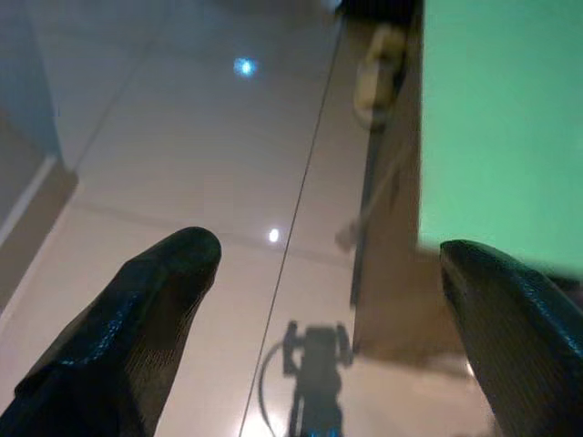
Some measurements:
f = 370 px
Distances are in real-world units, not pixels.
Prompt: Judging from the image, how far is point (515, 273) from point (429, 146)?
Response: 175 millimeters.

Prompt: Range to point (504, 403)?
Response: 72 millimeters.

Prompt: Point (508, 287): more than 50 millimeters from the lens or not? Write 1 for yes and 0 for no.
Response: 1

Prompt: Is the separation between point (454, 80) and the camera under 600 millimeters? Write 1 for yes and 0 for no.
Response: 1

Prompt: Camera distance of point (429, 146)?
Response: 235 millimeters.

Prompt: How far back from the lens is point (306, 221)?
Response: 837 millimeters.

